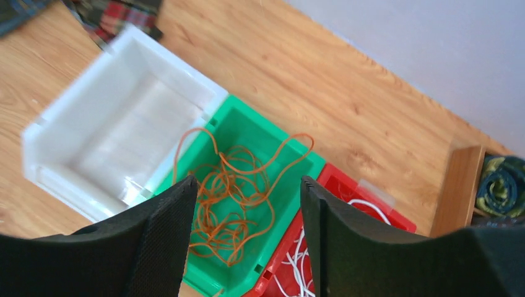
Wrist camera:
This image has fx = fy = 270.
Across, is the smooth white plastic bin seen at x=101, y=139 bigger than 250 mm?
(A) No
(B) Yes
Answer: (A) No
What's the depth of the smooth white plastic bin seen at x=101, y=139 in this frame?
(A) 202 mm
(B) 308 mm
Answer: (B) 308 mm
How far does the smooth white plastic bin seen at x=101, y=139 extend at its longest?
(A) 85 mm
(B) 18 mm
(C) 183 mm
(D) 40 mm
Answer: (C) 183 mm
